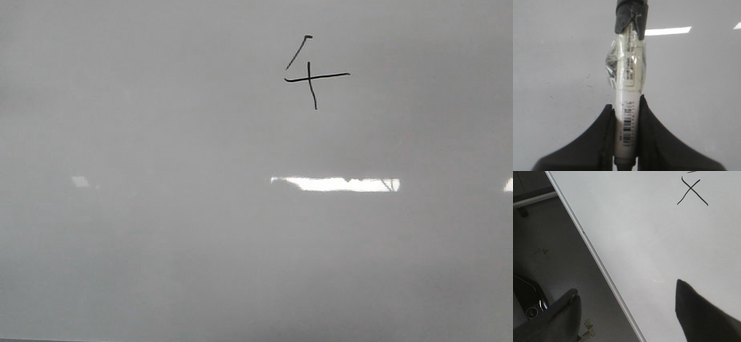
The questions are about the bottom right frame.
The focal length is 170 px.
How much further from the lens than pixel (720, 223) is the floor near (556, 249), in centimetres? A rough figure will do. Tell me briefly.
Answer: Roughly 69cm.
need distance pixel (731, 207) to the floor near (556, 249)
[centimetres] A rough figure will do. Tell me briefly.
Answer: About 89cm.
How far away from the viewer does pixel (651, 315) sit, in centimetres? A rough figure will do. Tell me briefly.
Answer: Roughly 37cm from the viewpoint.
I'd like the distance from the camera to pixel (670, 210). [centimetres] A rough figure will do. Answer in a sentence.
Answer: I'd say 31cm.
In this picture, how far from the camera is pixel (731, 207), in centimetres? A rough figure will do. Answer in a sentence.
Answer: It's roughly 26cm from the lens.
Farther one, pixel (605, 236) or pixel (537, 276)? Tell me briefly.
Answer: Farther: pixel (537, 276)
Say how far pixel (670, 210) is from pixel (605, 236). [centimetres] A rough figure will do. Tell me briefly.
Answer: About 16cm, straight-line.
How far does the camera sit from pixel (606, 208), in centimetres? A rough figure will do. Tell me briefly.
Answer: Estimated at 39cm.
